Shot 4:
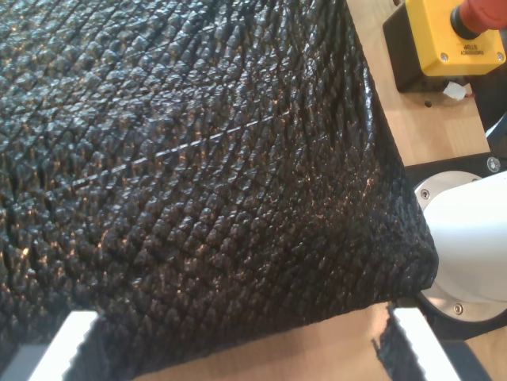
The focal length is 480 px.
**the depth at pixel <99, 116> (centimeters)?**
25.2 centimetres.

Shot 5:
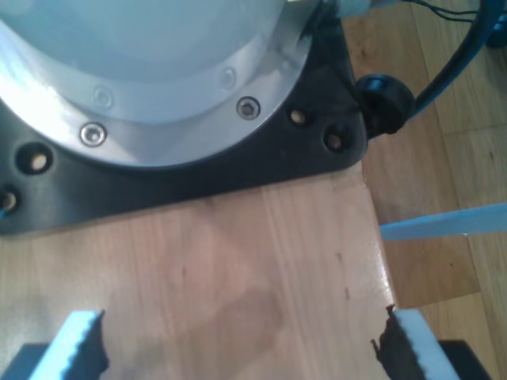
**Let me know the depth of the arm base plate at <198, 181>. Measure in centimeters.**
16.8 centimetres.

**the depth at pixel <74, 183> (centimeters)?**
17.3 centimetres.

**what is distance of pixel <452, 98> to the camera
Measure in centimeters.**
113.4 centimetres.

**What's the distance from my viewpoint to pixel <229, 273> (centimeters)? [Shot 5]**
18.2 centimetres.

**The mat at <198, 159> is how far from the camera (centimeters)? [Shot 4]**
25.9 centimetres.

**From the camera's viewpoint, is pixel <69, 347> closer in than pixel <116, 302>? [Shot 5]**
Yes.

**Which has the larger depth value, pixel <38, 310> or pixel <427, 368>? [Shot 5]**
Pixel <38, 310>.

